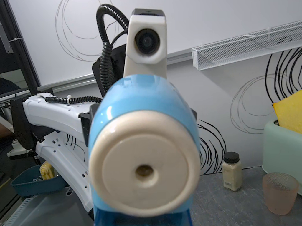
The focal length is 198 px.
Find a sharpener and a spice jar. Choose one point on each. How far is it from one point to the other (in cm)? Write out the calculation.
Sharpener: at (142, 135), depth ~ 7.8 cm
Spice jar: at (232, 175), depth ~ 57.9 cm
Difference across the image ~ 28.3 cm
Depth difference = 57.9 - 7.8 = 50.1 cm
Straight-line distance = sqrt(difference across the image**2 + depth difference**2) = sqrt(28.3**2 + 50.1**2) = 57.5 cm
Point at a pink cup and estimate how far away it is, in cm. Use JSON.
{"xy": [279, 192], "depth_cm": 47.0}
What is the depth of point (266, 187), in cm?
49.3
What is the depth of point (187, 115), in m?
0.089
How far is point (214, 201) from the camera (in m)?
0.586
